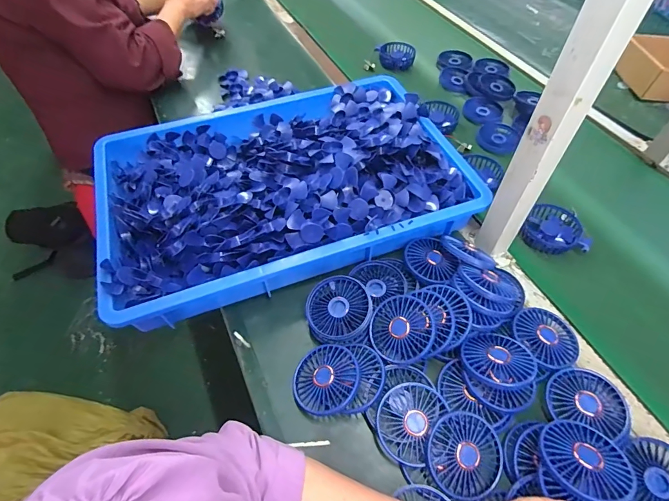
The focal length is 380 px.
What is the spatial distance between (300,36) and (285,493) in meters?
1.015

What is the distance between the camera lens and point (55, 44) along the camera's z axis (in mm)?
908

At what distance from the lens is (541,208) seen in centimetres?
64.5

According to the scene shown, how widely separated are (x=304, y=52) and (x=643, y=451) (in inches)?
39.30

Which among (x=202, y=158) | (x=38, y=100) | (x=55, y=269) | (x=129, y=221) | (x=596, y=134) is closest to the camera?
(x=129, y=221)

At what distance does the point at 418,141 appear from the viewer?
60.2 centimetres

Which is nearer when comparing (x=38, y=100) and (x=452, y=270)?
(x=452, y=270)

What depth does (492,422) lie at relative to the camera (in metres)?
0.450

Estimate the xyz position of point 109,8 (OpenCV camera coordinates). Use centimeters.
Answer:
(-42.9, -46.3, 73.5)

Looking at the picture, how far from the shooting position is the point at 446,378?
1.602ft

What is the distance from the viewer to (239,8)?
109.9 centimetres

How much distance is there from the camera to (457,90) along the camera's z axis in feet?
2.871

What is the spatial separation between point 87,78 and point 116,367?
83.4 cm

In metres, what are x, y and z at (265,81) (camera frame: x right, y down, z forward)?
(-0.150, -0.366, 0.831)

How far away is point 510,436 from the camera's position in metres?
0.455

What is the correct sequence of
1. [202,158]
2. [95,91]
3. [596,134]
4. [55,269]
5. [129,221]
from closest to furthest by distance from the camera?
[129,221]
[202,158]
[596,134]
[95,91]
[55,269]

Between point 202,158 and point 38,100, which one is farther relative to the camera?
point 38,100

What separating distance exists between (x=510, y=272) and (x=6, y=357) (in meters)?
1.442

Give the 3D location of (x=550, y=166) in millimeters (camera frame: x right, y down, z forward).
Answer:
(265, -103, 472)

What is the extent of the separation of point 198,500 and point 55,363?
1.237m

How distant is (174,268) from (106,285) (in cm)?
9.2

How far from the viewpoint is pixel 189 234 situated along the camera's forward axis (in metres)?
0.539

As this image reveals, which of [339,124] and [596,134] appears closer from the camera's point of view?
[339,124]
